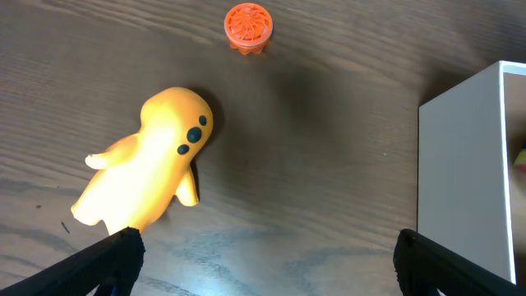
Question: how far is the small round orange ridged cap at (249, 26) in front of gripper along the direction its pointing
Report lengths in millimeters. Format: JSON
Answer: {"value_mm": 240}

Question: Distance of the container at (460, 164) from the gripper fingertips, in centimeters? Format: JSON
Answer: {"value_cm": 20.8}

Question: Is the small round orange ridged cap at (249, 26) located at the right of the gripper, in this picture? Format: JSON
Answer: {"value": false}

